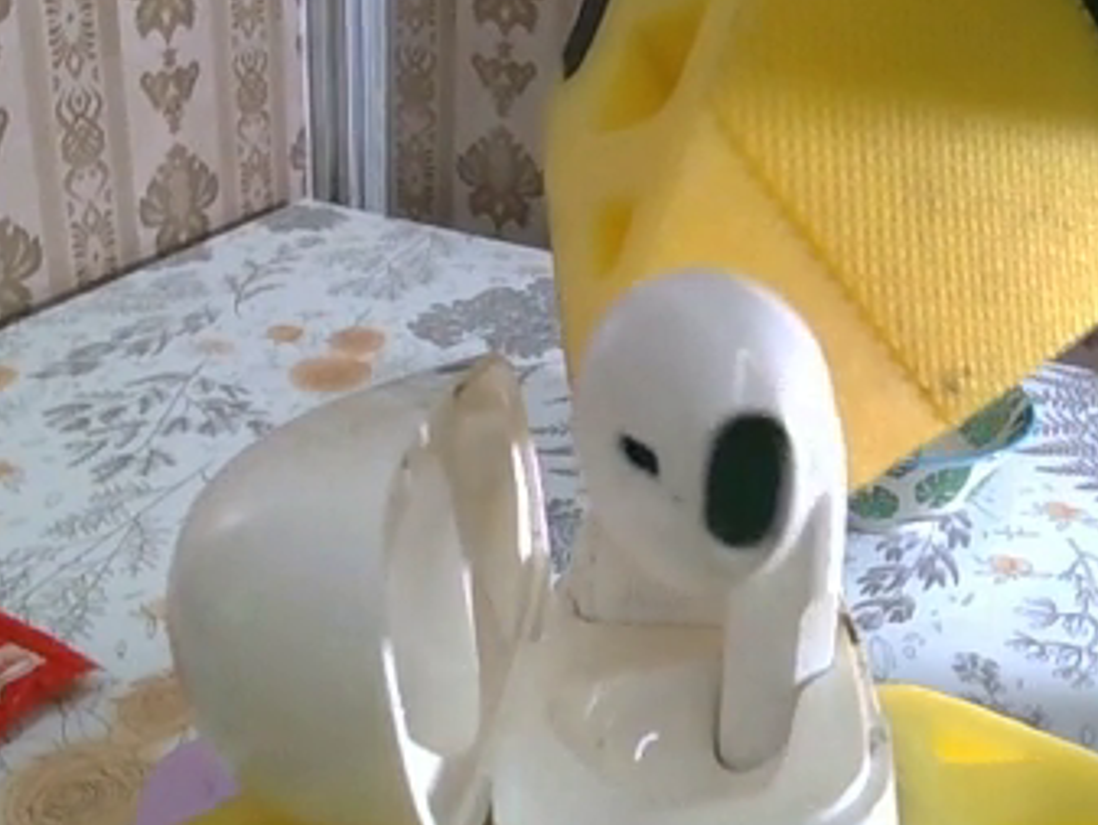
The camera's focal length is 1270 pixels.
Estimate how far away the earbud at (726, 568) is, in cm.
5.8
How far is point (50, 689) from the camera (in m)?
0.400
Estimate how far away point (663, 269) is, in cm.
7.5
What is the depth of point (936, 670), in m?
0.458
